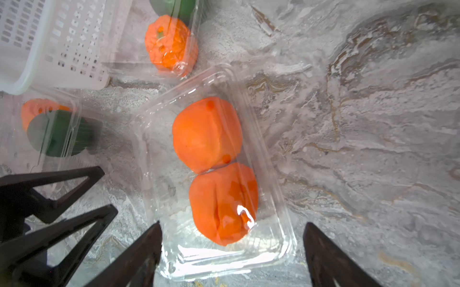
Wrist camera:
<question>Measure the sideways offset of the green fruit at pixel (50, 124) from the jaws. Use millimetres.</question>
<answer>Left: 243 mm</answer>
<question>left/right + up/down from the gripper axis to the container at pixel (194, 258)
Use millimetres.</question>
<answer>Left: 49 mm and down: 140 mm</answer>
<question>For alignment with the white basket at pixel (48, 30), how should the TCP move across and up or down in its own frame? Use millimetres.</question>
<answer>Left: 208 mm and up: 111 mm</answer>
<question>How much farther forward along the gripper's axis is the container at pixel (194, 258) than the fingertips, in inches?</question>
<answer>2.5 in</answer>
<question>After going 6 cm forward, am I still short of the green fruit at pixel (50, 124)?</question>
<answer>Yes</answer>
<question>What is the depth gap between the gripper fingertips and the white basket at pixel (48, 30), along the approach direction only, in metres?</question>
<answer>0.151 m</answer>
